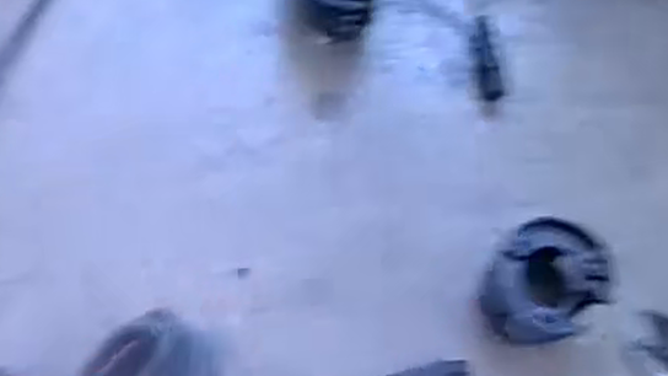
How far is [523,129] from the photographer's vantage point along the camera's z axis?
0.69 metres

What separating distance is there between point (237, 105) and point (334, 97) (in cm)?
7.1

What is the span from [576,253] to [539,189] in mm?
108

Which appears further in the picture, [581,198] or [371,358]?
[581,198]

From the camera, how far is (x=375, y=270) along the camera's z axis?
62.6 cm

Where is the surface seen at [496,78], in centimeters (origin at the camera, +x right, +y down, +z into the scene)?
(12.1, -8.2, 67.8)

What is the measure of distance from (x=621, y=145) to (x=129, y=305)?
387 mm

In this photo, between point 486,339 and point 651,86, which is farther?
point 651,86

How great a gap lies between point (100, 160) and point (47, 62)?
84 mm

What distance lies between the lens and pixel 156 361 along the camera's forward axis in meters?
0.54

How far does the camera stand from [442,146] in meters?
0.67

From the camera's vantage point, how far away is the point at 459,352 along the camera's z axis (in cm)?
61.4

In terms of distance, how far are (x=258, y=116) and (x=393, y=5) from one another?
0.14m

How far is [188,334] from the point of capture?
0.56m

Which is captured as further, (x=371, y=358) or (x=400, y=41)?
(x=400, y=41)

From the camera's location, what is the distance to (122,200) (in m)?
0.64

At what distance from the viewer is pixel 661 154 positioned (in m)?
0.70

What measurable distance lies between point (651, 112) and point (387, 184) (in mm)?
227

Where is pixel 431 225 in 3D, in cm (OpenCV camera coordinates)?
(6.8, 2.6, 64.2)

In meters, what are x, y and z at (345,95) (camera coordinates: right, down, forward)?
(0.009, -0.068, 0.665)

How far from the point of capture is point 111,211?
2.085ft
